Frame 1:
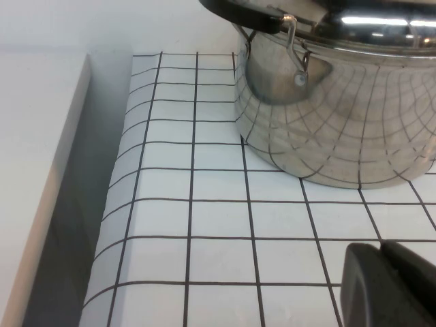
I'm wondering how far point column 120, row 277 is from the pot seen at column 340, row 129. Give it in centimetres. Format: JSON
{"value_cm": 19.9}
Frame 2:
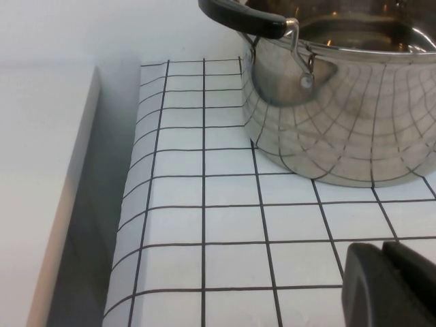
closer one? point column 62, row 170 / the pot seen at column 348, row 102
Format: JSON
{"value": "pot seen at column 348, row 102"}
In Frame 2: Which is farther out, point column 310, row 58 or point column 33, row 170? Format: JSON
{"value": "point column 33, row 170"}
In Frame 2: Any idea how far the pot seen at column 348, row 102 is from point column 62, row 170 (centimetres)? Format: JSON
{"value_cm": 27.4}
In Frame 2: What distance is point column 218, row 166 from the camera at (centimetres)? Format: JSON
{"value_cm": 39.4}
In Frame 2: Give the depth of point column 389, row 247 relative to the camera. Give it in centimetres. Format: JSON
{"value_cm": 10.7}
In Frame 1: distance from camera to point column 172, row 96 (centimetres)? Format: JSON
{"value_cm": 48.2}
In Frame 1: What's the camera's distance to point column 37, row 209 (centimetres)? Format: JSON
{"value_cm": 34.9}
